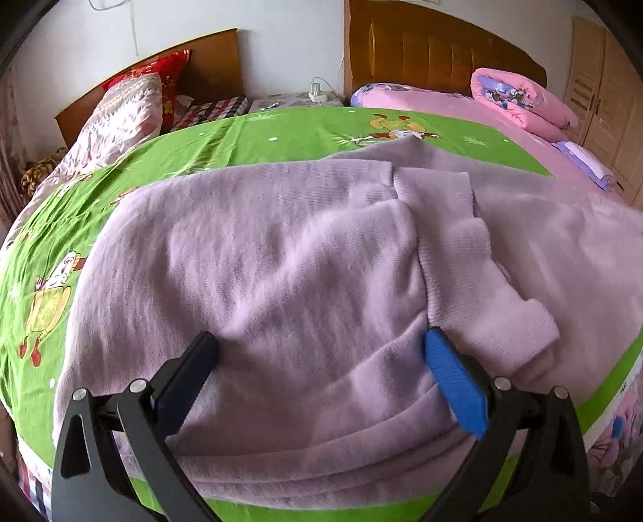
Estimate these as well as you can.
1. Please estimate how far the pink bed seen at x=442, y=105 lies from point x=258, y=451.
a. 1892 millimetres
b. 1217 millimetres
c. 2941 millimetres
b
2. What's the camera depth reading for the pink bed seen at x=442, y=105?
a. 3436 millimetres
b. 408 millimetres
c. 830 millimetres
d. 1689 millimetres
c
3. Is point x=381, y=63 more than 2000 millimetres from where the picture was taken?
a. Yes
b. No
b
4. Tell me the distance from the camera to point x=353, y=347.
a. 145 millimetres
b. 103 millimetres
b
5. Please tell me the depth of point x=231, y=212 as seen from the camera.
a. 35 millimetres
b. 137 millimetres
c. 69 millimetres
b
6. what is distance of point x=140, y=128 to the camera
a. 698 millimetres
b. 425 millimetres
a
